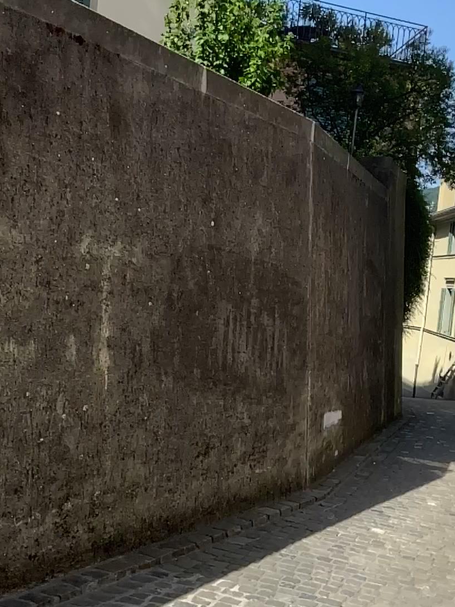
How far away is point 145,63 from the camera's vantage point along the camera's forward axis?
15.6ft

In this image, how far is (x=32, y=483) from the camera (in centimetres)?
392

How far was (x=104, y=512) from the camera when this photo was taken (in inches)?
172

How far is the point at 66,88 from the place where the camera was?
4.09 m

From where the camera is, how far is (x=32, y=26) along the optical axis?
12.7ft

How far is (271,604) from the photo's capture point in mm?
4040

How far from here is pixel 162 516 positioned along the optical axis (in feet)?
15.8

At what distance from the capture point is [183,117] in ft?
16.5
